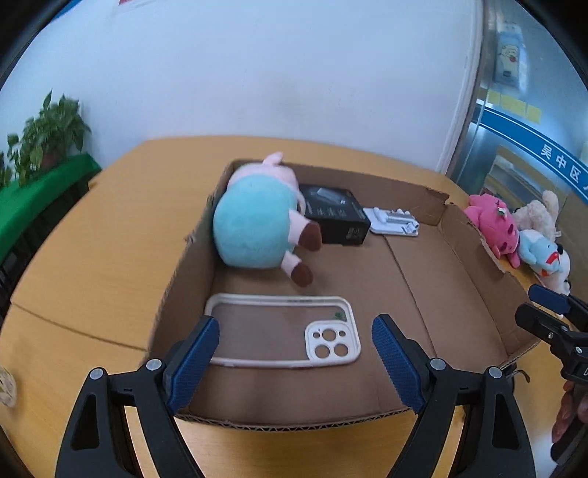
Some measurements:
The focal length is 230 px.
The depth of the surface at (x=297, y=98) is 66.7 centimeters.
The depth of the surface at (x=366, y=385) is 18.0 centimeters.
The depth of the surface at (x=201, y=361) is 8.6 centimeters.
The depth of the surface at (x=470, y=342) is 22.1 centimeters.
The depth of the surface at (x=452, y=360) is 20.1 centimeters.
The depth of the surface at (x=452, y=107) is 66.4 centimeters.
